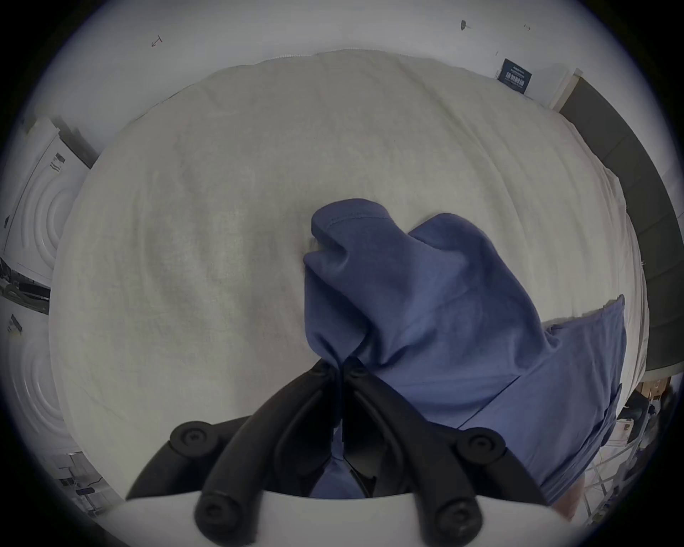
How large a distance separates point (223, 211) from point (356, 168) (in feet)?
0.399

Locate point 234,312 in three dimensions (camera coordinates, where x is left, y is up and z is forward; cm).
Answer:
(7.6, -2.7, 12.8)

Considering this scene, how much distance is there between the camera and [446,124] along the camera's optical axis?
0.619 ft

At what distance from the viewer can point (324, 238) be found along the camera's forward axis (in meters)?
0.120

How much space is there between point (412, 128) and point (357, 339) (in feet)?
0.745

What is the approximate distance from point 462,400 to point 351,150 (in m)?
0.228

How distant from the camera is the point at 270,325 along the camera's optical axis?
12.6cm

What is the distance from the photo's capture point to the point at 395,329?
0.107 meters

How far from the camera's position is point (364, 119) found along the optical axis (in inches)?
7.32

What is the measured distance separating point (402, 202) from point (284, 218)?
0.094m

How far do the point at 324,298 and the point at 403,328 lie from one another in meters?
0.049

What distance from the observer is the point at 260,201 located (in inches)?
6.02

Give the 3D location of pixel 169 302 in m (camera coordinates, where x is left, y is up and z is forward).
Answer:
(0.147, -0.024, 0.129)

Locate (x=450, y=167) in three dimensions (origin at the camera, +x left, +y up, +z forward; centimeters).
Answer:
(-10.8, 10.7, 16.5)

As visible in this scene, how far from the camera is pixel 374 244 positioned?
0.372 feet

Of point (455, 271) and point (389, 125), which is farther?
point (389, 125)

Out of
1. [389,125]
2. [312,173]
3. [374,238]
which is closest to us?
[374,238]

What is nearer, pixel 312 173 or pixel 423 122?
pixel 312 173

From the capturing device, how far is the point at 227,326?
125mm

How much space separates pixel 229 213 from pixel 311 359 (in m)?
0.135

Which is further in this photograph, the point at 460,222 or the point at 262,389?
the point at 460,222

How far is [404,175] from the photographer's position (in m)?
0.160

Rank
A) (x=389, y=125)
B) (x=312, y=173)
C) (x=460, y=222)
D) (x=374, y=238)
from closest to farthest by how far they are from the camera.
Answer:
(x=374, y=238), (x=460, y=222), (x=312, y=173), (x=389, y=125)
